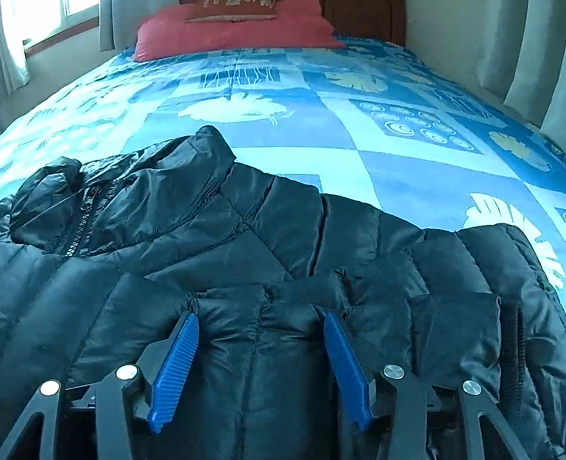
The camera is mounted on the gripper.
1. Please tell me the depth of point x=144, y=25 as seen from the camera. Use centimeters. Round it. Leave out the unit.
88
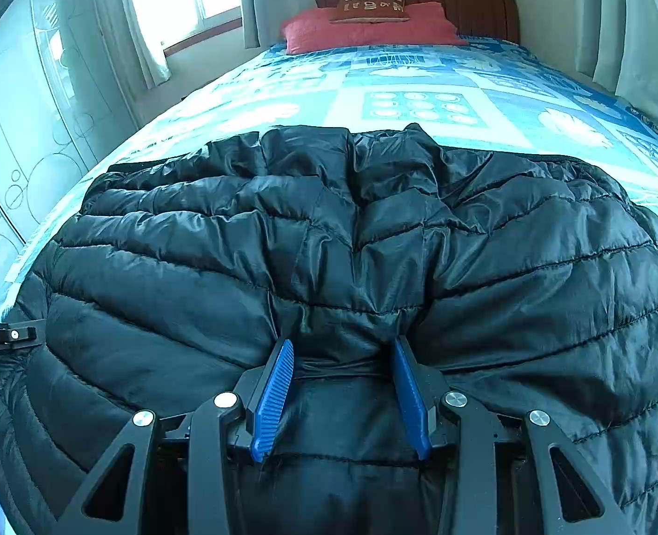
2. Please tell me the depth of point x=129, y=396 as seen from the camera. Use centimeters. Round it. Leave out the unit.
11
